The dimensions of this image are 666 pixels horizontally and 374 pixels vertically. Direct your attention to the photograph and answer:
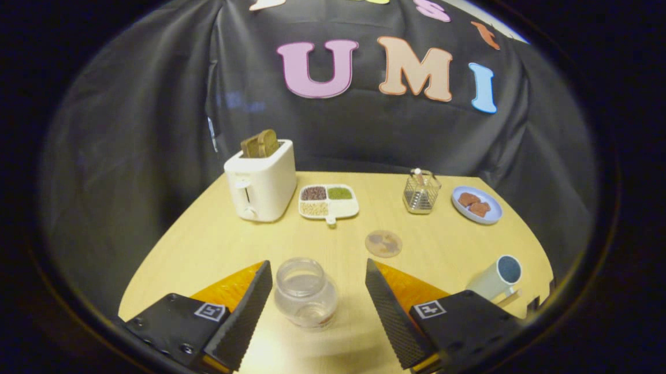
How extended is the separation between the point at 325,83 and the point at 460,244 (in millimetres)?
718

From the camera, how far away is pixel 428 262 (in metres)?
0.324

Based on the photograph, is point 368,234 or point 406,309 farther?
point 368,234

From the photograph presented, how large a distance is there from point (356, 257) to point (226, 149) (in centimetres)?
71.3

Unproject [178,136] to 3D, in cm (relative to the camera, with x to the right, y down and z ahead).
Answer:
(-54.7, -21.4, 48.5)

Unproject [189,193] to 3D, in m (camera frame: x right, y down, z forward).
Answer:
(-0.552, 0.026, 0.578)

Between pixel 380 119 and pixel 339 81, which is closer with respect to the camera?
pixel 339 81

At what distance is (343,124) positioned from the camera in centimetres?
69.3

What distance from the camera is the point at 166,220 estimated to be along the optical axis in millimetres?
468

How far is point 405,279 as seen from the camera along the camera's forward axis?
0.107 meters

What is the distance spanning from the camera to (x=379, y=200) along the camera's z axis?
0.526m

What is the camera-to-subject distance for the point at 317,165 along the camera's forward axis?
0.782 metres

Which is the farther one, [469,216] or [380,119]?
[380,119]

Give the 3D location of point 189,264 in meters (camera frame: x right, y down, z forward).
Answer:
(-0.296, 0.183, 0.278)

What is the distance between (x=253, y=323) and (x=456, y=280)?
0.371 meters

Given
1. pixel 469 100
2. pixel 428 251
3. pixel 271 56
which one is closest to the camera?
pixel 428 251

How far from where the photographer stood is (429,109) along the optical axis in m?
0.651

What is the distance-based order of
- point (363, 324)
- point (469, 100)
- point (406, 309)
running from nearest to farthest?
point (406, 309), point (363, 324), point (469, 100)

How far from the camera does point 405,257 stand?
340 millimetres

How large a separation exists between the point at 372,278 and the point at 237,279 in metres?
0.097

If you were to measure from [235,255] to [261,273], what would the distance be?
0.271 metres

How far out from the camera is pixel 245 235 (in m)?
0.382

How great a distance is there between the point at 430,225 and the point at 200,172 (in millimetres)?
821
